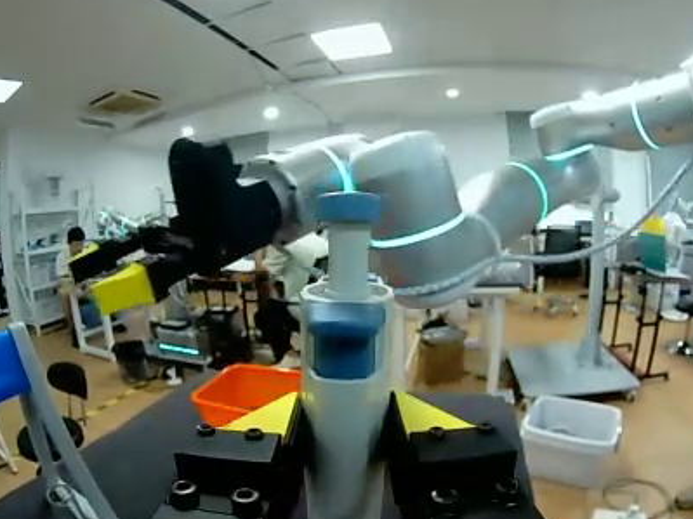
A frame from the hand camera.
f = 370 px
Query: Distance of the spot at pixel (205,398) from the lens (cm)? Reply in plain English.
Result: Looking through the camera, the spot at pixel (205,398) is about 55.2 centimeters away.
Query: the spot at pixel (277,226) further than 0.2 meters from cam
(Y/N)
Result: Y
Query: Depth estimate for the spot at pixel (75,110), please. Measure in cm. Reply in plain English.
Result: In camera coordinates, the spot at pixel (75,110) has a depth of 320.4 centimeters.
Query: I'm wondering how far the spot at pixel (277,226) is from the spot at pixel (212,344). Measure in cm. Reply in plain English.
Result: Measured in 3D, the distance from the spot at pixel (212,344) to the spot at pixel (277,226) is 254.8 centimeters.
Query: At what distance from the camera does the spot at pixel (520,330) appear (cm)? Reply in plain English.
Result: Seen from the camera, the spot at pixel (520,330) lies at a depth of 309.7 centimeters.
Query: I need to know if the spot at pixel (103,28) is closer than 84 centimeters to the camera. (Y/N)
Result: N
